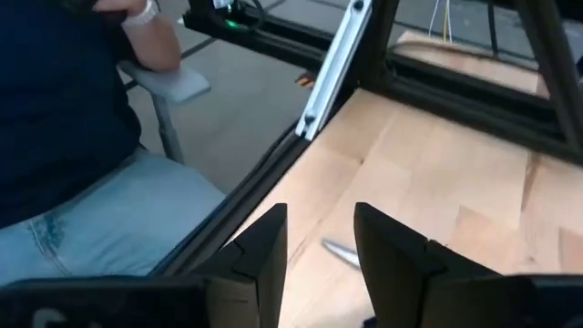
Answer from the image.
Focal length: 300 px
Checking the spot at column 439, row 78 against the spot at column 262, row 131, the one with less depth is the spot at column 439, row 78.
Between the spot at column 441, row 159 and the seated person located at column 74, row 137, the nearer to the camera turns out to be the spot at column 441, row 159.
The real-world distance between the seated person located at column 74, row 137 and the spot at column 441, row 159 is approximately 48.9 cm.
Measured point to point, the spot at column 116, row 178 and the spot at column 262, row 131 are 95.5 cm apart.
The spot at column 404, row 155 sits 28.0 cm from the camera.
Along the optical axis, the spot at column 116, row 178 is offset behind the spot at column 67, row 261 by 7.5 cm.
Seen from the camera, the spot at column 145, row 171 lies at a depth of 51.6 cm.
